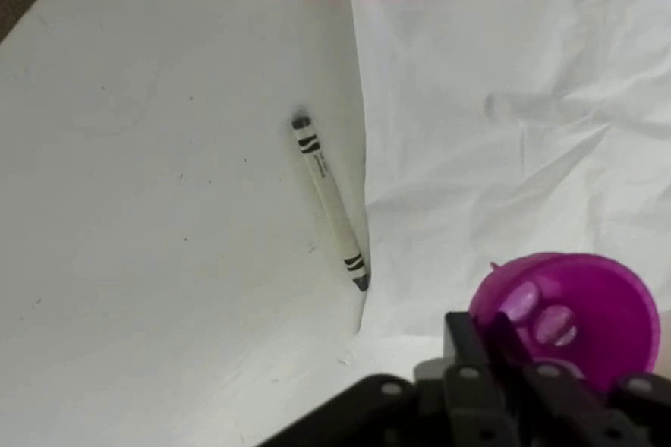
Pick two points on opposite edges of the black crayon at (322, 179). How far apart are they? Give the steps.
Actual size ≈ 9.2 cm
Opposite edges: (297, 110), (363, 291)
Apparent size = √((363 − 297)² + (291 − 110)²) = 193 px
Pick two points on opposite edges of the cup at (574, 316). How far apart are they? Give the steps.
Actual size ≈ 5.8 cm
Opposite edges: (483, 280), (658, 349)
Apparent size = √((658 − 483)² + (349 − 280)²) = 188 px
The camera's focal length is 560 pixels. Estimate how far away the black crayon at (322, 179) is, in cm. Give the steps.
Depth = focal length × actual size / apparent size = 560 × 9.2 / 193 = 26.7 cm
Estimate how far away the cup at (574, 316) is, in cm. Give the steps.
Depth = focal length × actual size / apparent size = 560 × 5.8 / 188 = 17.3 cm
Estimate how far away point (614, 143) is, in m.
0.253
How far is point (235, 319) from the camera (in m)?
0.292
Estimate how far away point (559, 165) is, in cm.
25.6
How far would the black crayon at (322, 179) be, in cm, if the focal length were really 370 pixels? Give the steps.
Depth = focal length × actual size / apparent size = 370 × 9.2 / 193 = 17.6 cm
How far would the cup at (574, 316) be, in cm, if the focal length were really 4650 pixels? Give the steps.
Depth = focal length × actual size / apparent size = 4650 × 5.8 / 188 = 143.5 cm
